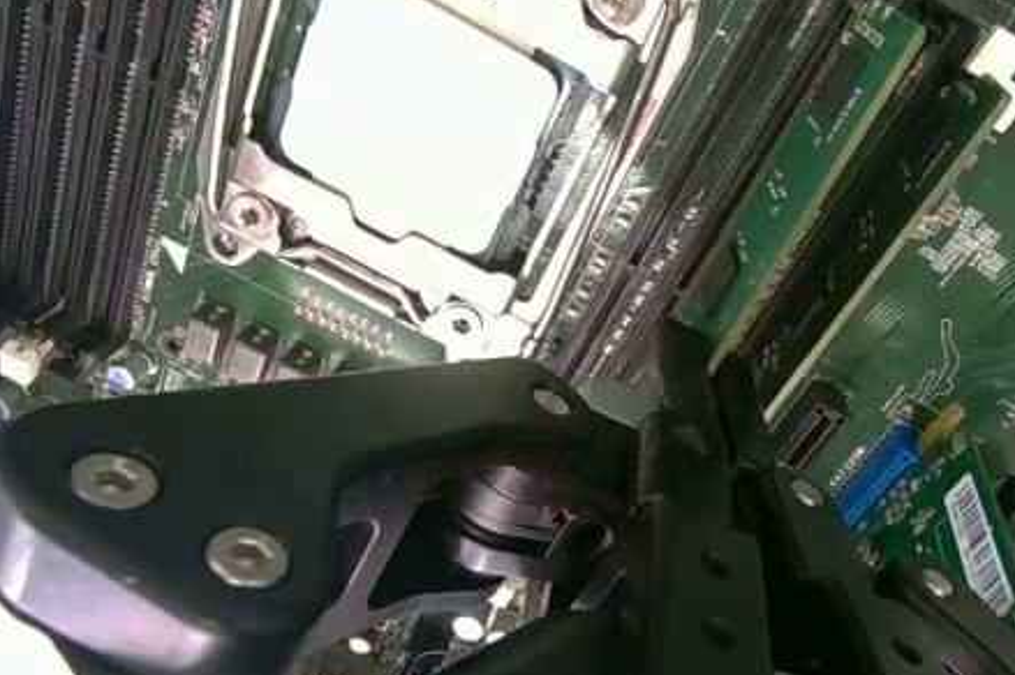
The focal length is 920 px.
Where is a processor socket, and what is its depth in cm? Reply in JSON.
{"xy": [458, 75], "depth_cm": 15.8}
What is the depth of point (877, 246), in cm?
14.5
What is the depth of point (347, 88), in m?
0.162
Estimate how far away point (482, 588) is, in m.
0.109
